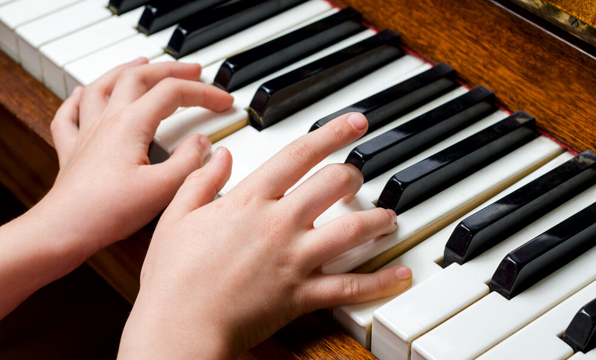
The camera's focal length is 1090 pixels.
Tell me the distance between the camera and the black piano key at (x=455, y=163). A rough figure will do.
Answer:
Looks like 22 inches.
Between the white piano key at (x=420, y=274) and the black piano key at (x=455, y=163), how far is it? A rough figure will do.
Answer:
The distance is about 3 inches.
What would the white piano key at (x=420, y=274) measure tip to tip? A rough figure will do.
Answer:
It comes to about 5 inches.
